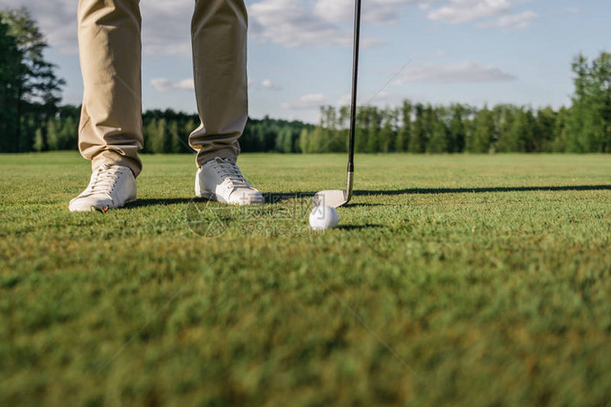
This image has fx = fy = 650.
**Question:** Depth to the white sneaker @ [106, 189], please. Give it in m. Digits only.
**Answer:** 1.258

